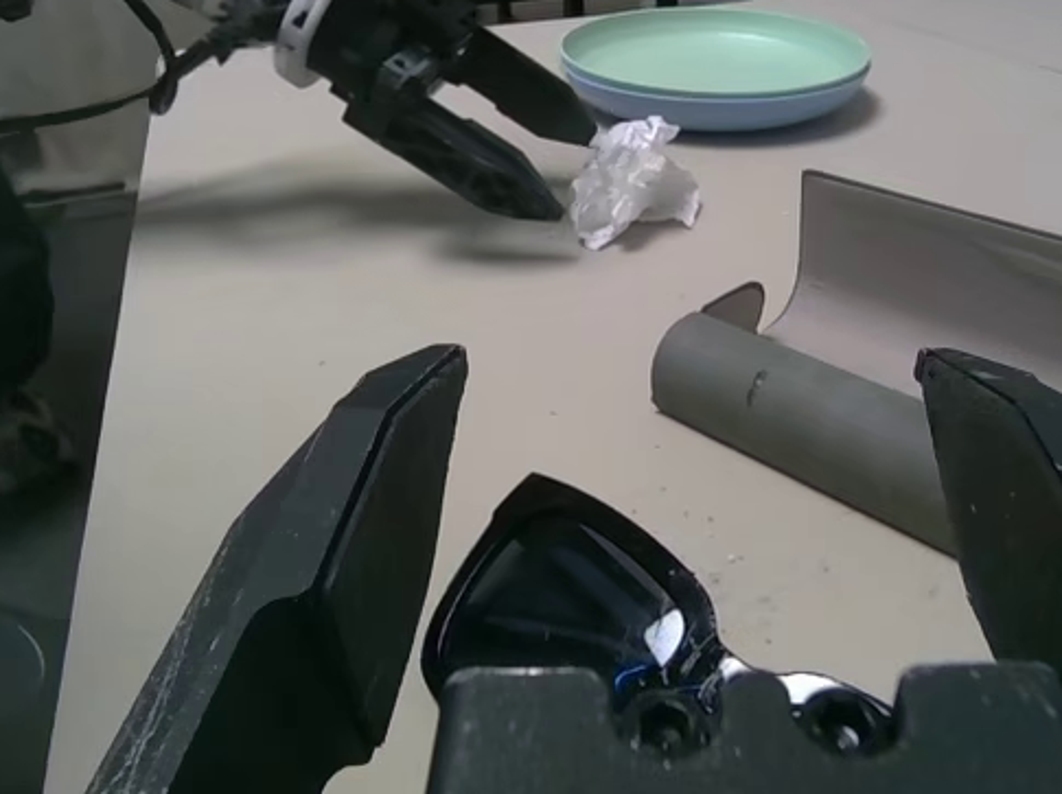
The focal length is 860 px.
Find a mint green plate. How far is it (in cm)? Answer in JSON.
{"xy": [712, 51], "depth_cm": 58.7}
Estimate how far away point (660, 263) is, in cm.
34.1
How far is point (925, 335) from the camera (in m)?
0.279
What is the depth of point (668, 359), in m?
0.250
